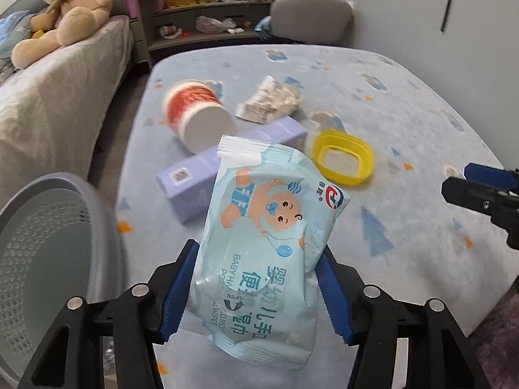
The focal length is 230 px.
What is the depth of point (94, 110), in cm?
75.7
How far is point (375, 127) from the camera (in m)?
0.311
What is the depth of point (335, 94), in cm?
36.4
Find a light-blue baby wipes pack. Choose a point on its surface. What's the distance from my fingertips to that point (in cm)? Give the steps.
Where the fingertips would meet: pixel (255, 252), depth ≈ 13.1 cm
Light-blue baby wipes pack: pixel (270, 237), depth ≈ 9.5 cm
Forward = object depth − fingertip depth = 9.5 − 13.1 = -3.6 cm
Right of the fingertips ≈ 0.6 cm
Down from the fingertips ≈ -1.6 cm
Total distance = √(forward² + right² + down²) = √((-3.6)² + 0.6² + (-1.6)²) = 4.0 cm
